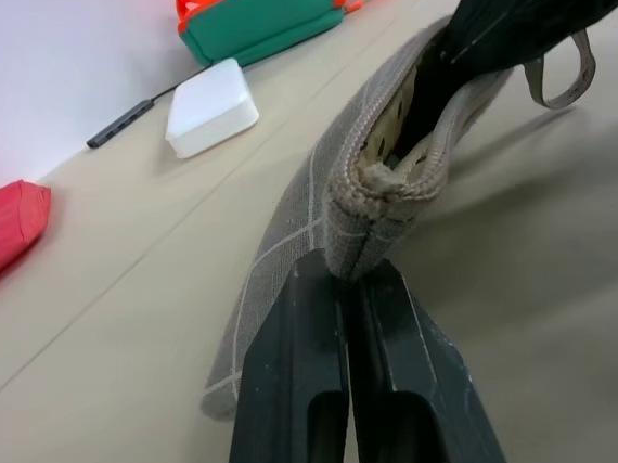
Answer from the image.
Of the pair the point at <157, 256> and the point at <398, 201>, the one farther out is the point at <157, 256>.
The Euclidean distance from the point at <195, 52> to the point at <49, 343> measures 18.3 in.
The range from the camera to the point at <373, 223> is 2.6 in.
